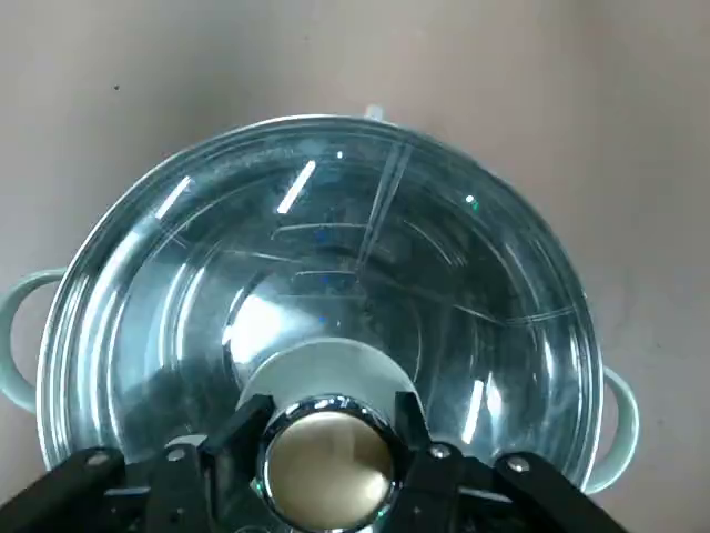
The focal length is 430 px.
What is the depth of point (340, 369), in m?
0.14
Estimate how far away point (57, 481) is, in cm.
9.3
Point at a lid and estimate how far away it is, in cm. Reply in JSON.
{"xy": [286, 232], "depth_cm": 23.8}
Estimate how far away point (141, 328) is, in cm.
20.5
